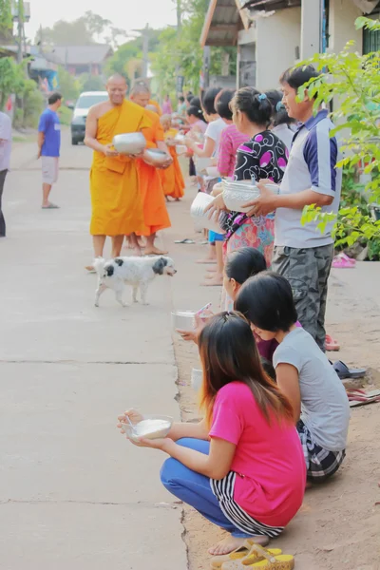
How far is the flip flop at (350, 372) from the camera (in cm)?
915.4
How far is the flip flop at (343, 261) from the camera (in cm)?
1574.5
